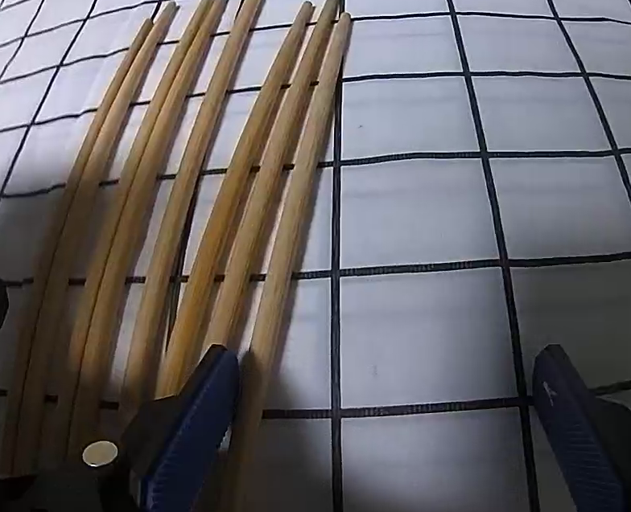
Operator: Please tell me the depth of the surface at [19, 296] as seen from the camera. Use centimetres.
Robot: It's 15.0 centimetres away.
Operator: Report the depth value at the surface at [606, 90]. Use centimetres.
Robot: 15.5 centimetres from the camera.
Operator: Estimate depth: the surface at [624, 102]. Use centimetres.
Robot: 15.1 centimetres.
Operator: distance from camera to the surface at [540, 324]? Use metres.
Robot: Roughly 0.121 metres.
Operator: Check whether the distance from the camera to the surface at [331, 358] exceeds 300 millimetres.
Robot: no
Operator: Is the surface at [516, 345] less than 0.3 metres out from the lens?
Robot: yes
